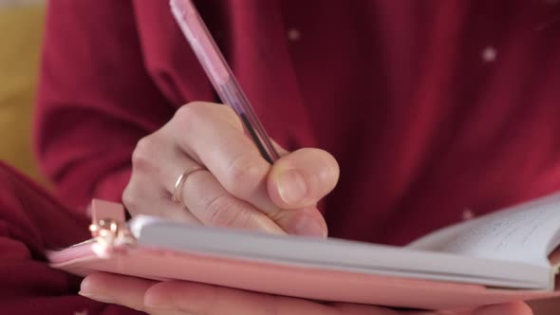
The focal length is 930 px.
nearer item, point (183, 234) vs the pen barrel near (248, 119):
point (183, 234)
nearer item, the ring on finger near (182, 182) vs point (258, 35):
ring on finger near (182, 182)
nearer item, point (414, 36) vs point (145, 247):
point (145, 247)
